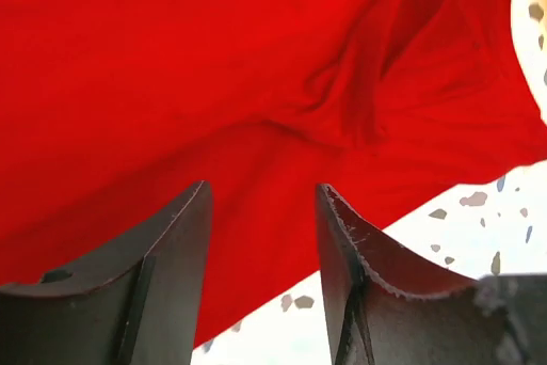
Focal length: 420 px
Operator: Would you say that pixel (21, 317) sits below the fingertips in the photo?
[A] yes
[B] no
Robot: [A]
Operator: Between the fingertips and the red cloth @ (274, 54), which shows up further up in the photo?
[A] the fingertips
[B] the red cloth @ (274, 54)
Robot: [B]
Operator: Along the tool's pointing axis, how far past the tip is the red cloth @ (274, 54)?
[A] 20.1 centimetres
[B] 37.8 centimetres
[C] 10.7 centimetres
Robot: [C]
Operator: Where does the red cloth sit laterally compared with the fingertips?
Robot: 0.3 centimetres right
